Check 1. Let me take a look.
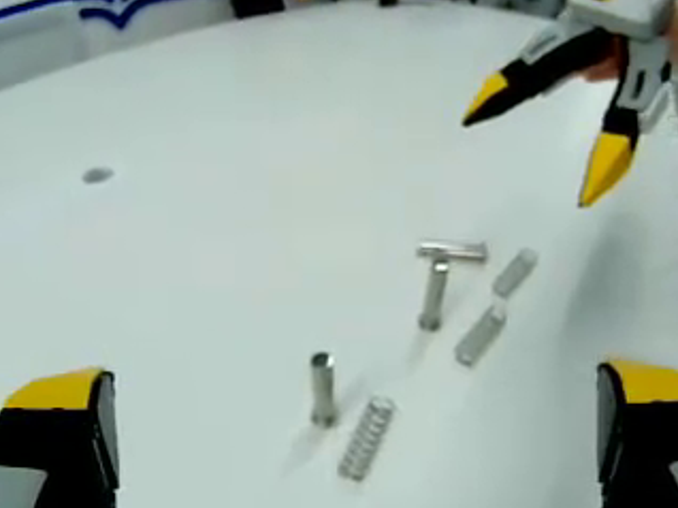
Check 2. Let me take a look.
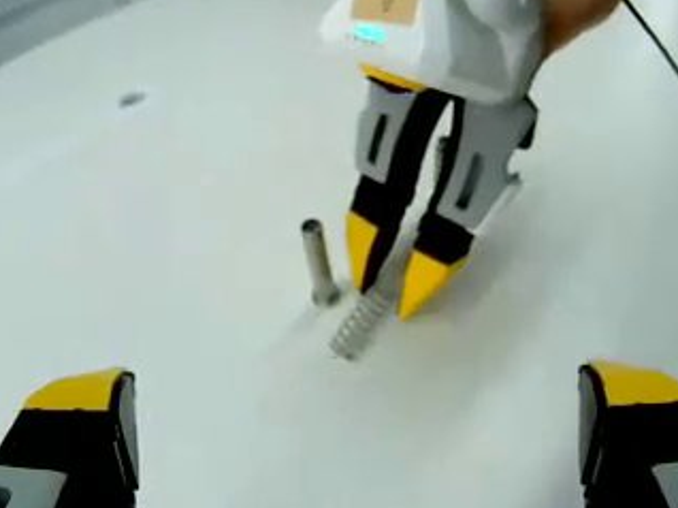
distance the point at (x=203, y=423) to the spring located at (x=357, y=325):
9.8 cm
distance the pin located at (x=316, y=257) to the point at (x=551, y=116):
27.8 cm
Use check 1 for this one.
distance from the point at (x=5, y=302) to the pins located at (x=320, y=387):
28.2 cm
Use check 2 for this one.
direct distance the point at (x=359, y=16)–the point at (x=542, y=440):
20.3 cm
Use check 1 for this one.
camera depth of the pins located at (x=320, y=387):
23.3 cm
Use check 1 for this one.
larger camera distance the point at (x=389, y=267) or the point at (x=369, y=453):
The point at (x=389, y=267)
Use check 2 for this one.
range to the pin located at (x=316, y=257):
23.6 cm
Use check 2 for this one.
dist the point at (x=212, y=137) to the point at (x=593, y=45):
48.7 cm
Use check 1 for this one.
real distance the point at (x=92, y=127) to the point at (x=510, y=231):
57.7 cm
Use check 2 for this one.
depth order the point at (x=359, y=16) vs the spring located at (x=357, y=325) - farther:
The spring located at (x=357, y=325)
